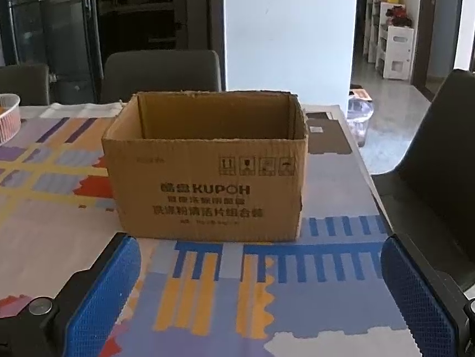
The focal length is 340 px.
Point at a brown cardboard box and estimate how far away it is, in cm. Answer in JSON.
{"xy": [199, 166], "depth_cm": 36.6}
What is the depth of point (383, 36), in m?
3.550
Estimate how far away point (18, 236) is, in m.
0.399
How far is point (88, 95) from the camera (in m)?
1.857
